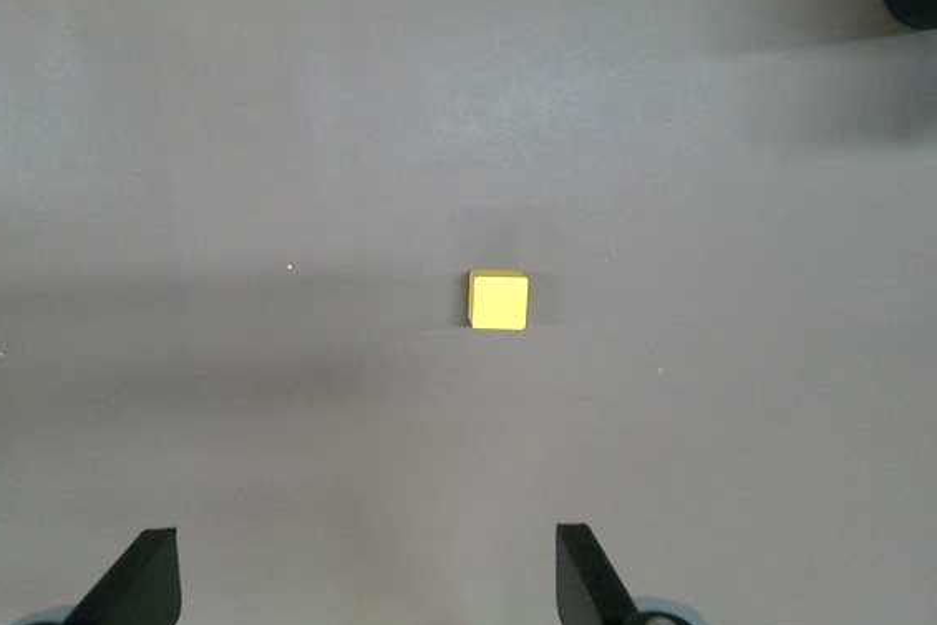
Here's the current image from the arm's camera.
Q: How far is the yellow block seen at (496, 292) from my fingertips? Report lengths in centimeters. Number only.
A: 44.4
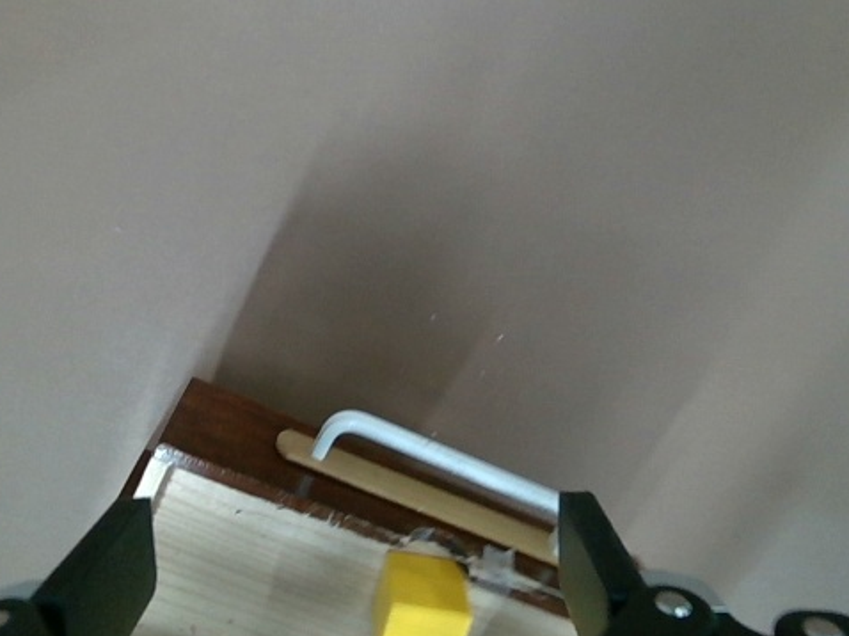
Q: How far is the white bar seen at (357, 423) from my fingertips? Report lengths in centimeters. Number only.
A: 22.1
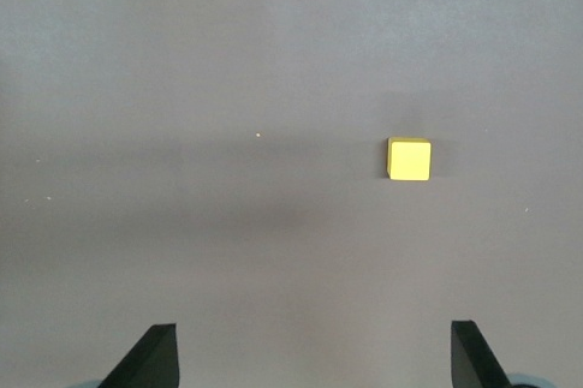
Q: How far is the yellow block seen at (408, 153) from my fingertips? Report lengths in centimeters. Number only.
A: 44.5
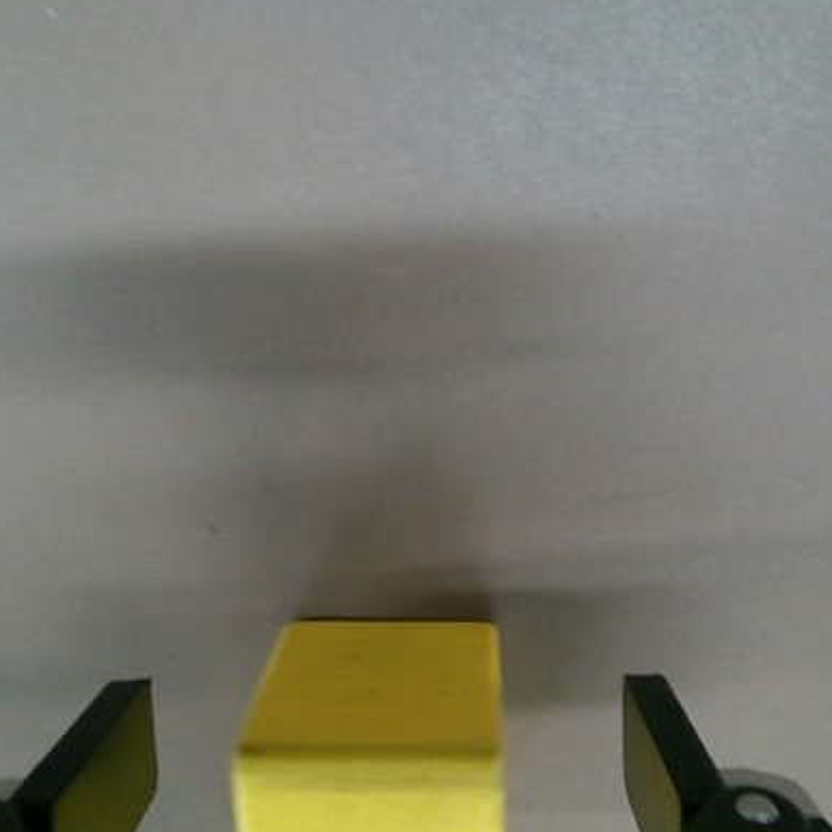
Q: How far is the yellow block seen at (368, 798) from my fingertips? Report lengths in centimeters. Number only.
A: 1.9
